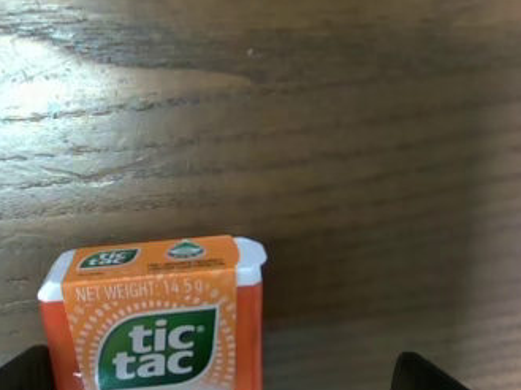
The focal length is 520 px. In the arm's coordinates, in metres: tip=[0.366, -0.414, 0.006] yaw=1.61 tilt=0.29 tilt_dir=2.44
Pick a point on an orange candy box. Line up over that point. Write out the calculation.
Orange candy box: pixel (159, 368)
Spot straight below the gripper: (214, 382)
Error right in the picture ≈ -0.011 m
Error up in the picture ≈ 0.009 m
Picture right, in the arm's axes = (cos(yaw), sin(yaw)) = (cos(1.61), sin(1.61)) = (-0.039, 0.999)
Picture up, in the arm's axes = (-sin(yaw), cos(yaw)) = (-0.999, -0.039)
Move = error right × picture right + error up × picture up = -0.011 × (-0.039, 0.999) + 0.009 × (-0.999, -0.039) = (-0.009, -0.011) m
Goal = tip + move = (0.366, -0.414) + (-0.009, -0.011) = (0.357, -0.425) m
Distance to move = √((-0.009)² + (-0.011)²) = 0.014 m
Lined up already (within 0.02 m)? 0.014 < 0.02, so yes
